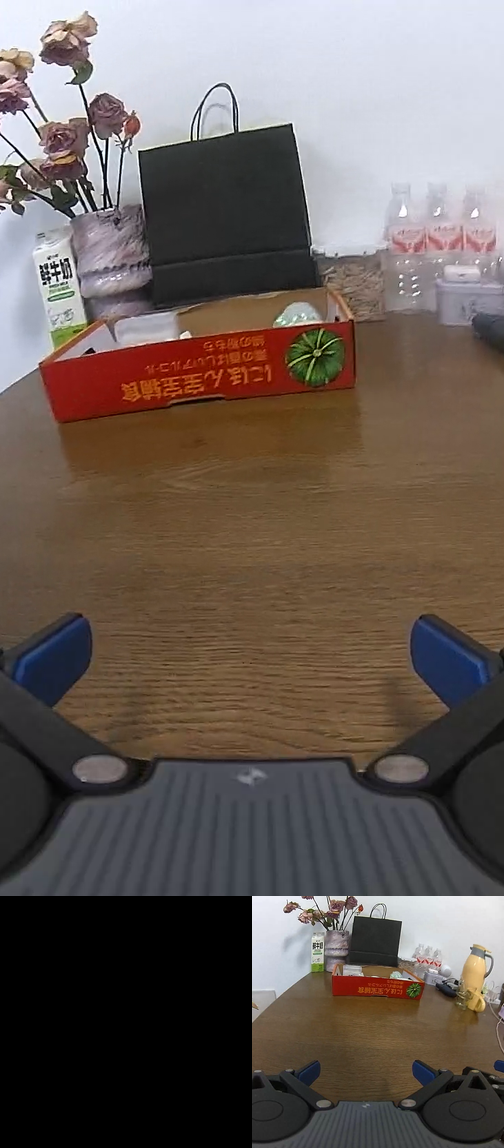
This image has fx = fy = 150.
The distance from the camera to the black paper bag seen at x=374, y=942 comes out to 66 centimetres.
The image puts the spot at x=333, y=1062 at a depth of 23 centimetres.
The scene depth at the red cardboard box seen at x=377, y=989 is 46 centimetres.
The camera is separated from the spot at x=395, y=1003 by 46 centimetres.
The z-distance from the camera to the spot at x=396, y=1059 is 25 centimetres.
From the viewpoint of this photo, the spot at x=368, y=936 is 64 centimetres away.
